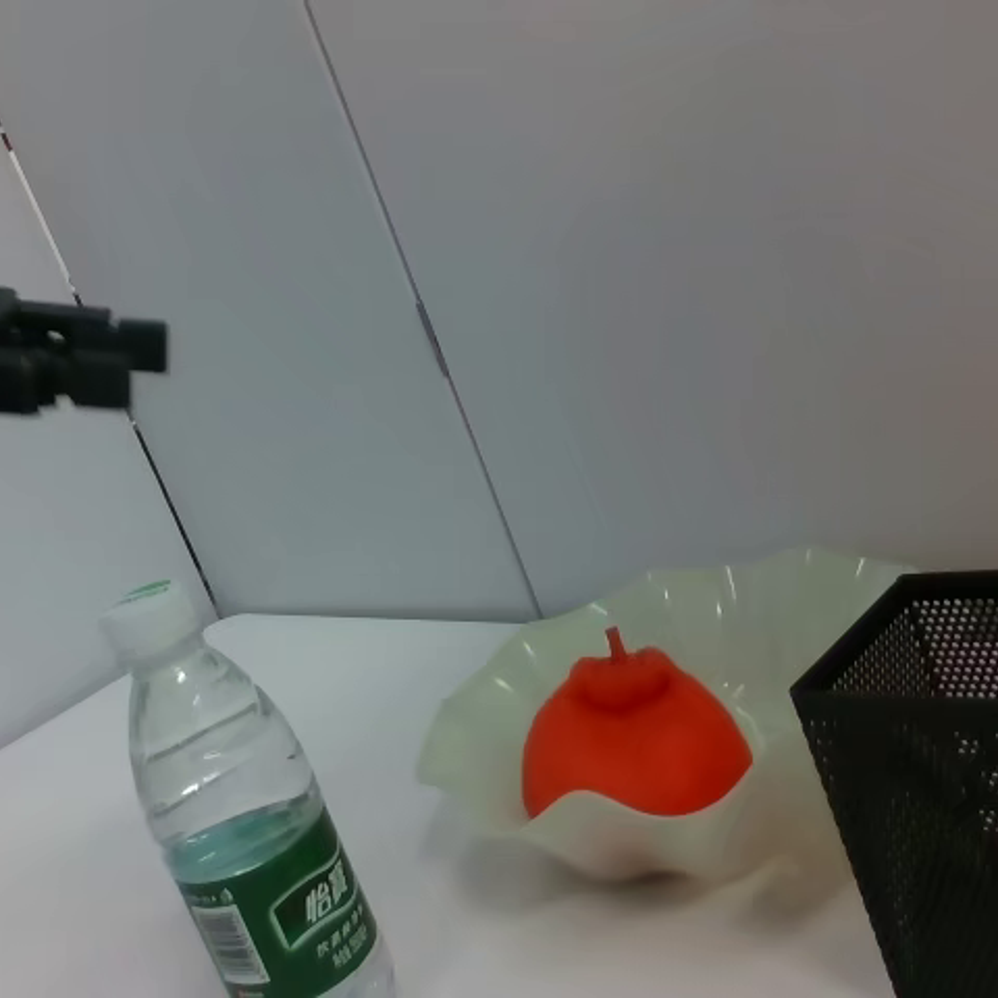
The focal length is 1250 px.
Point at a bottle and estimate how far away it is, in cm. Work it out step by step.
Position in the image: (242, 830)
Endpoints: (155, 840), (312, 773)
Apparent span = sqrt((312 - 155)^2 + (840 - 773)^2) = 171 px
Physical span ≈ 5.9 cm
Depth = focal length * physical span / apparent span = 1250 * 5.9 / 171 = 43.1 cm
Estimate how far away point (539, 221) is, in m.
0.658
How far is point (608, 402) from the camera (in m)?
0.679
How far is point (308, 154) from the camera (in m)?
0.766
